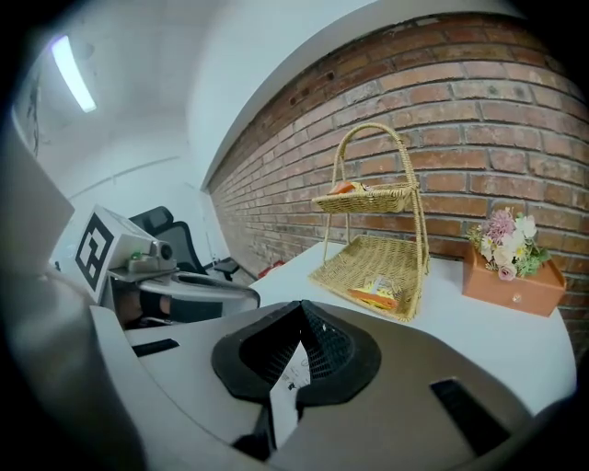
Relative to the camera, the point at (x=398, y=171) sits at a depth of 32.1 centimetres.
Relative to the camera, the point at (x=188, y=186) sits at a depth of 193.1 centimetres.
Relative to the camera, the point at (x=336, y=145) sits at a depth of 42.2 centimetres.
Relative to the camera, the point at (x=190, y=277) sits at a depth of 13.0 centimetres.
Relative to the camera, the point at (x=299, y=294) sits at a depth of 33.4 centimetres.
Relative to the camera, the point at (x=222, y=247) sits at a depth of 239.1 centimetres.
